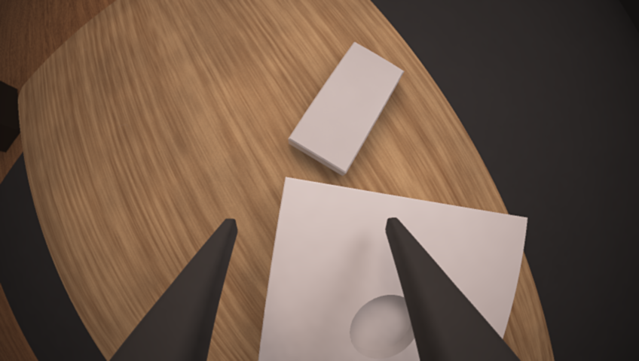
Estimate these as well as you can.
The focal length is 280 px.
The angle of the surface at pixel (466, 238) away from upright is 90 degrees.
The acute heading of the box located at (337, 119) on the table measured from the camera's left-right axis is 59 degrees.
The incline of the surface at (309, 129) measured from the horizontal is 0 degrees.
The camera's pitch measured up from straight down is 7 degrees.
